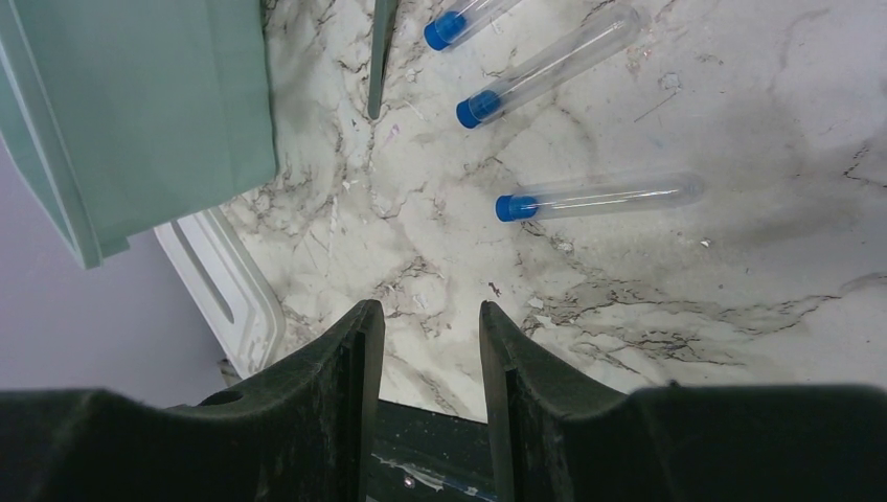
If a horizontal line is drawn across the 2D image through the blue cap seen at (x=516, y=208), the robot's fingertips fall below it.
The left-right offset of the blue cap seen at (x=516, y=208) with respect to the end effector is 3.7 cm to the right.
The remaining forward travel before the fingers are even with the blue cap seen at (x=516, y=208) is 6.7 cm.
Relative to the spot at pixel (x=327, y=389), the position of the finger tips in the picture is higher.
